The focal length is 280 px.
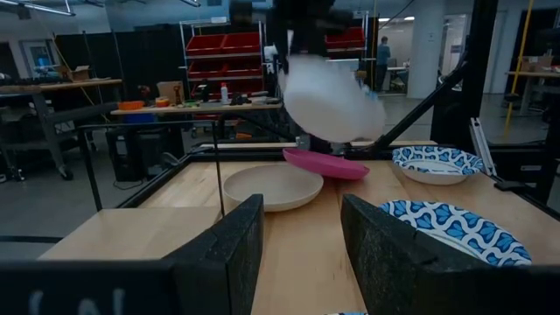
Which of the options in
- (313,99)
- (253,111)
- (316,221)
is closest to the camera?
(313,99)

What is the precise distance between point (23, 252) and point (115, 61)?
102.55 inches

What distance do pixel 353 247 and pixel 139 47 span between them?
4.084 metres

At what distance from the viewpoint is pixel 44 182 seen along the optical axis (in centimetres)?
279.2

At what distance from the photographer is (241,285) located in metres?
0.069

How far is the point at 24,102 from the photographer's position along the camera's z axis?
282.3cm

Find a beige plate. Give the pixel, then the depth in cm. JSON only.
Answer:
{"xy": [273, 185], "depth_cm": 62.8}

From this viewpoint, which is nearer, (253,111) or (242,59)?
(253,111)

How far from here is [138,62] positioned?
136.92 inches

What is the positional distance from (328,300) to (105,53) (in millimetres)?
4205

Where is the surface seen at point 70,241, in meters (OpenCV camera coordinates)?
(-0.266, 0.102, 0.353)

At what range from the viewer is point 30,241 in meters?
1.800

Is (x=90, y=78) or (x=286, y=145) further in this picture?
(x=90, y=78)

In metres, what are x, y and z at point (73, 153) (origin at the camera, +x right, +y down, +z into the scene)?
(-2.607, -0.088, 3.497)

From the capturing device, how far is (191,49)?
3201 mm

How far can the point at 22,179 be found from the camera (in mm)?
2870

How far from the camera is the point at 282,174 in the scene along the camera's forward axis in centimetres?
68.4

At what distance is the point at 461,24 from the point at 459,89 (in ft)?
13.316
